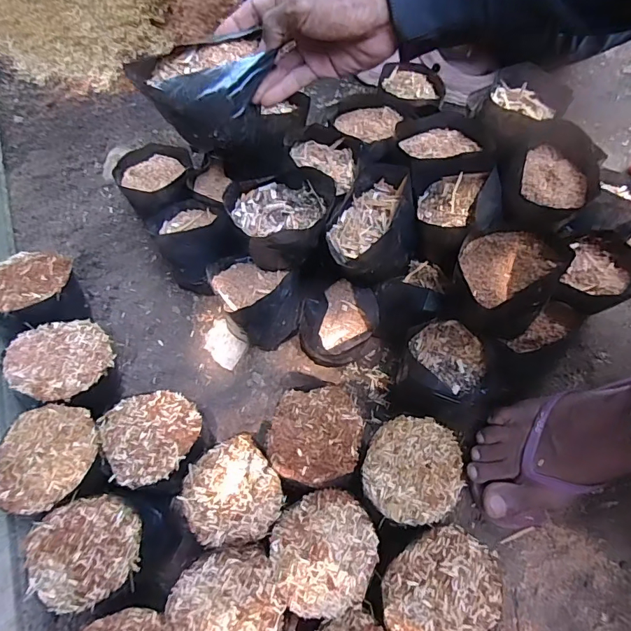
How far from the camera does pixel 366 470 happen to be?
0.406 metres

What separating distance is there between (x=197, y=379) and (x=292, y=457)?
0.201 metres

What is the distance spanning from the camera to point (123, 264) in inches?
25.34

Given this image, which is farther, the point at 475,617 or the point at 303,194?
the point at 303,194

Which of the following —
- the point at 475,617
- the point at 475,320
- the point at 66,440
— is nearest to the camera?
the point at 475,617

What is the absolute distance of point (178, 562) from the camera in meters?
0.456

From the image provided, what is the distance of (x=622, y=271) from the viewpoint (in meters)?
0.503

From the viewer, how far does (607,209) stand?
523 millimetres

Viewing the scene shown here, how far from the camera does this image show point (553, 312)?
0.491m

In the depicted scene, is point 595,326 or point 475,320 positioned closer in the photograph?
point 475,320

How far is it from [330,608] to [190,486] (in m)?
0.157

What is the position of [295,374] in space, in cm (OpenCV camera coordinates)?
(-2.4, 7.3, 55.1)

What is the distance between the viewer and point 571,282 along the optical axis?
0.504 metres

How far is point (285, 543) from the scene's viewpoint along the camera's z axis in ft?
1.284

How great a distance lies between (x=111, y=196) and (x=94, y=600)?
55.2 cm

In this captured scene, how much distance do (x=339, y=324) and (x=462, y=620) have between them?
11.32 inches

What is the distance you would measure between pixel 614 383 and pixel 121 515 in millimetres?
536

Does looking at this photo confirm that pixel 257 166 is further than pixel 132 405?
Yes

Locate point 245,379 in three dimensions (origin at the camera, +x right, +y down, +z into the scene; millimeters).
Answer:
(-87, 79, 554)

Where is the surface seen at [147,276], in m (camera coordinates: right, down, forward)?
(-0.235, -0.054, 0.628)

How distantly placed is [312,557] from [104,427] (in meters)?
0.230

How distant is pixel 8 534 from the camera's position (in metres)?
0.411

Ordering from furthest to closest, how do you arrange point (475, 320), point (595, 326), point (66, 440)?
point (595, 326) > point (475, 320) > point (66, 440)
